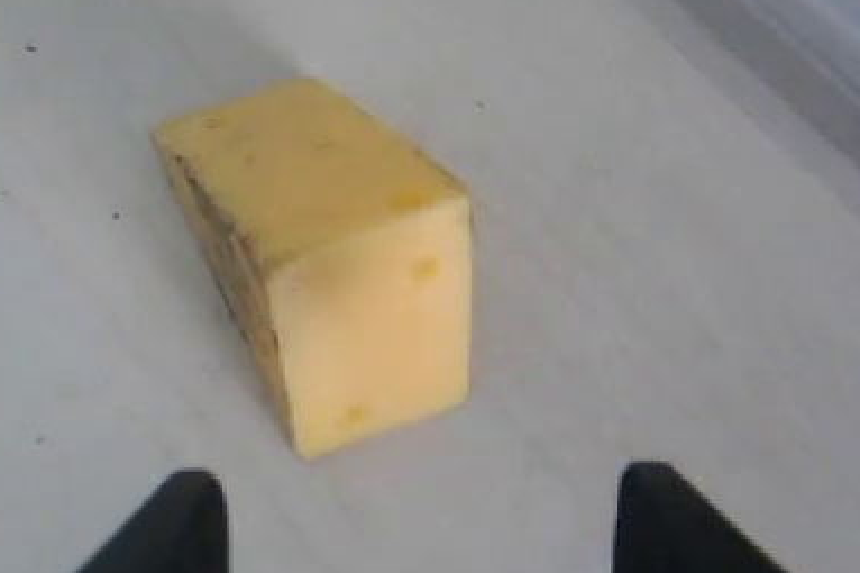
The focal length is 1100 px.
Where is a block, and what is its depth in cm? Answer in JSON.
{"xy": [333, 232], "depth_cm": 15.4}
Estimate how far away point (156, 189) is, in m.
0.20
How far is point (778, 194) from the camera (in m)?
0.22
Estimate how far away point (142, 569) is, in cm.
9.3
